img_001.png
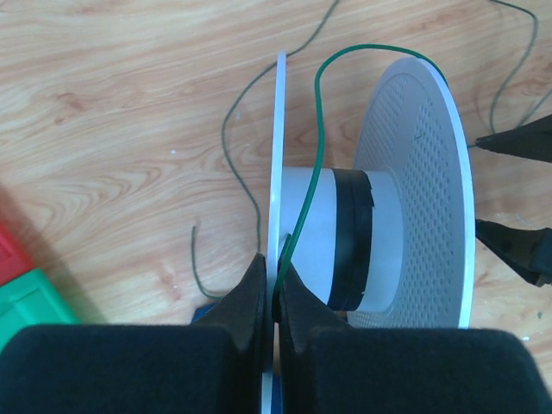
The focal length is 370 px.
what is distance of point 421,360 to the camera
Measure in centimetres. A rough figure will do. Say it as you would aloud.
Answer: three centimetres
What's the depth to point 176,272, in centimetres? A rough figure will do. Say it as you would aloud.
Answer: thirty-three centimetres
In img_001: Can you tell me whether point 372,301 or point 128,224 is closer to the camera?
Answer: point 372,301
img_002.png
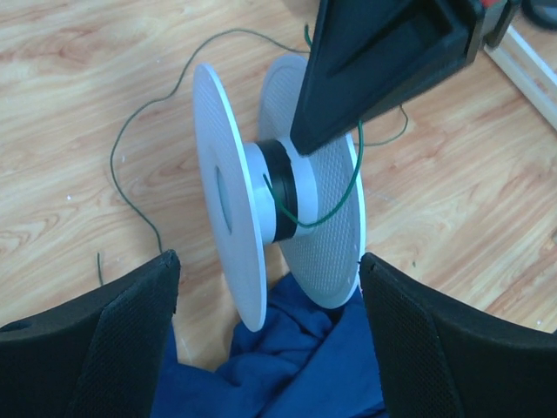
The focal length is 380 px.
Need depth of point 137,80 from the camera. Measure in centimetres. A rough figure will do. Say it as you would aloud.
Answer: forty-one centimetres
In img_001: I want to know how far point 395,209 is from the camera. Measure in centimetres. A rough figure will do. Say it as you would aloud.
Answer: eighteen centimetres
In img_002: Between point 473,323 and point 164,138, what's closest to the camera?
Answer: point 473,323
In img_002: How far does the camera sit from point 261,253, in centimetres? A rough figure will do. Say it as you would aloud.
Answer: twenty centimetres
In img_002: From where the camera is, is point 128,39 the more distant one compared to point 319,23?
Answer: yep
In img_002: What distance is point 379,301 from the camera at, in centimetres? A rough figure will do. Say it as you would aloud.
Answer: thirteen centimetres
